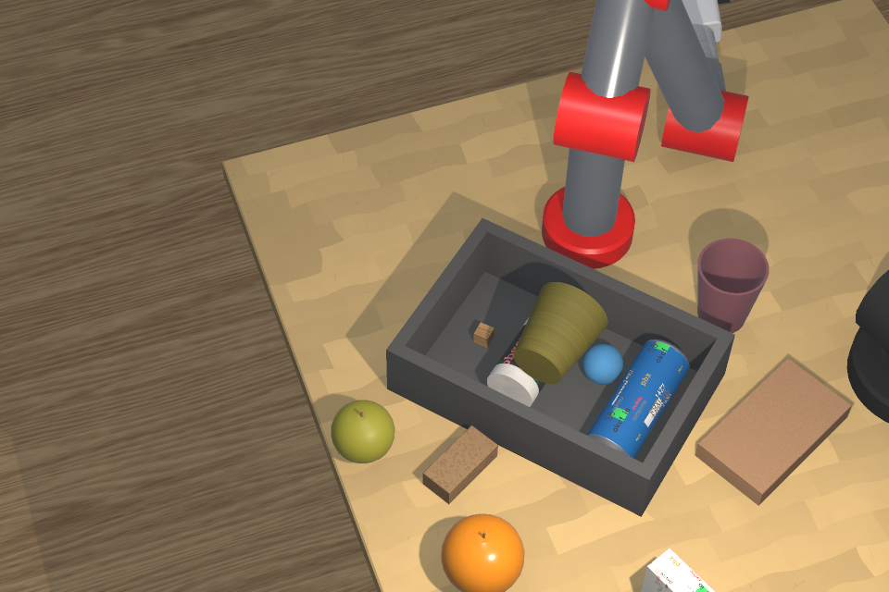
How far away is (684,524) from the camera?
1757mm

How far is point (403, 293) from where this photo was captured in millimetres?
1920

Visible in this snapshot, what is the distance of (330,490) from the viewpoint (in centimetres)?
281.7

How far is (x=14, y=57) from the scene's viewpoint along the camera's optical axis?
132.44 inches

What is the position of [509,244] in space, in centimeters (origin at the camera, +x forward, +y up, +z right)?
(187.2, 5.5, 7.0)

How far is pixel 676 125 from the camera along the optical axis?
1.985 m

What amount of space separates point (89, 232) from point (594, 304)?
61.72 inches

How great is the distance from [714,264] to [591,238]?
14.0 cm

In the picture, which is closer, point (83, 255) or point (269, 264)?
point (269, 264)

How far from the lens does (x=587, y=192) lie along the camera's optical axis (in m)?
1.865

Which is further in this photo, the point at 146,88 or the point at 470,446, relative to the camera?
the point at 146,88

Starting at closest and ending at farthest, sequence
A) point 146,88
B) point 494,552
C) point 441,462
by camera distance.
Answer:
1. point 494,552
2. point 441,462
3. point 146,88

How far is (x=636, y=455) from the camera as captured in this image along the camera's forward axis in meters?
1.800

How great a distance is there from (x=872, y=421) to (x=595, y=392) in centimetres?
29.1

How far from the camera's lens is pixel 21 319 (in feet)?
9.862

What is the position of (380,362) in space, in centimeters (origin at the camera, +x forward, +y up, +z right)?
(186.7, -7.1, -6.9)

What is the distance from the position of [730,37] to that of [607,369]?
1.804ft
